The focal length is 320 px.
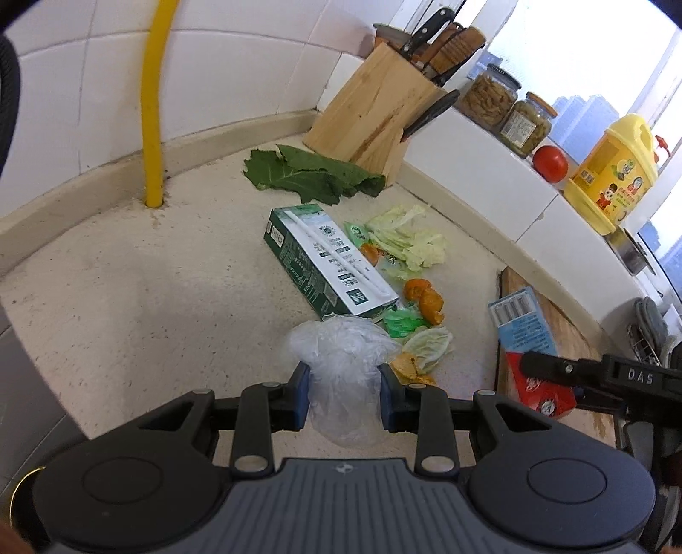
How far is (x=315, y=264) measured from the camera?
25.4cm

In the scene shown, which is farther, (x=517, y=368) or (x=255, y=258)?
(x=255, y=258)

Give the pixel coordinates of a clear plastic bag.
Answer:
(341,358)

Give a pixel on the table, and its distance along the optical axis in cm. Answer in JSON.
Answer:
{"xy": [128, 277], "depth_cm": 21.4}

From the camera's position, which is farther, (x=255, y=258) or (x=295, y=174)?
(x=295, y=174)

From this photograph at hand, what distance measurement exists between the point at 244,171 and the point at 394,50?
266 millimetres

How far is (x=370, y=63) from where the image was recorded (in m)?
0.363

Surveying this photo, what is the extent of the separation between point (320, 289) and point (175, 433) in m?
0.198

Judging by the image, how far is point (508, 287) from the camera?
16.84 inches

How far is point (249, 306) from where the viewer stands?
0.824ft

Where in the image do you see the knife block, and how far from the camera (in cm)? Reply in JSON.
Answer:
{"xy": [375, 111], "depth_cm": 39.9}

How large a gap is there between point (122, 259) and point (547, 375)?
13.22 inches

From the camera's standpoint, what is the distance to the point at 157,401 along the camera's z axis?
0.172 m

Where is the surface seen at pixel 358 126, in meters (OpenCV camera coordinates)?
(0.023, -0.249, 0.424)

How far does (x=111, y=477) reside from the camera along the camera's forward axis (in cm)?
4.5

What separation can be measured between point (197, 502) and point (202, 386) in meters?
0.164

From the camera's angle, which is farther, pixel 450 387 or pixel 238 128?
pixel 238 128

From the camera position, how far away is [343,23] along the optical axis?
37.4cm

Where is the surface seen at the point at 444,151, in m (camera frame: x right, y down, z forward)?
(0.172, -0.244, 0.486)

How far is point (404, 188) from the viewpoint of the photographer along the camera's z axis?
536mm
